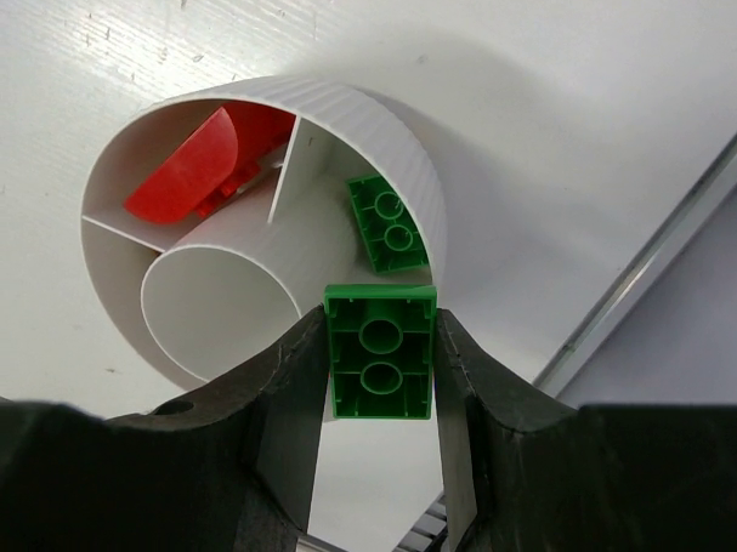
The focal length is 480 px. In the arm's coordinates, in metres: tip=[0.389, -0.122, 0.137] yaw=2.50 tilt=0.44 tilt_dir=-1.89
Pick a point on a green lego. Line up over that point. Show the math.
Green lego: pixel (381, 334)
Going straight down, the gripper lands at: (381, 317)
Error right in the picture: about 0.001 m
Error up in the picture: about -0.002 m
Picture right, in the arm's axes = (cos(yaw), sin(yaw)) = (cos(2.50), sin(2.50)) = (-0.801, 0.598)
Picture up, in the arm's axes = (-sin(yaw), cos(yaw)) = (-0.598, -0.801)
Move = error right * picture right + error up * picture up = 0.001 * (-0.801, 0.598) + (-0.002) * (-0.598, -0.801) = (0.000, 0.002) m
Target = tip + move = (0.389, -0.122) + (0.000, 0.002) = (0.389, -0.120) m
Length of the move = sqrt(0.000^2 + 0.002^2) = 0.002 m
Lined up before the move (within 0.02 m)? 0.002 < 0.02, so yes
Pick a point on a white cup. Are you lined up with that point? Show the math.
White cup: pixel (419, 200)
Going straight down, the gripper lands at: (381, 317)
Error right in the picture: about 0.007 m
Error up in the picture: about 0.025 m
Picture right, in the arm's axes = (cos(yaw), sin(yaw)) = (cos(2.50), sin(2.50)) = (-0.801, 0.598)
Picture up, in the arm's axes = (-sin(yaw), cos(yaw)) = (-0.598, -0.801)
Move = error right * picture right + error up * picture up = 0.007 * (-0.801, 0.598) + 0.025 * (-0.598, -0.801) = (-0.021, -0.016) m
Target = tip + move = (0.389, -0.122) + (-0.021, -0.016) = (0.368, -0.138) m
Length of the move = sqrt((-0.021)^2 + (-0.016)^2) = 0.026 m
Lined up (within 0.02 m)? 0.026 >= 0.02, so no
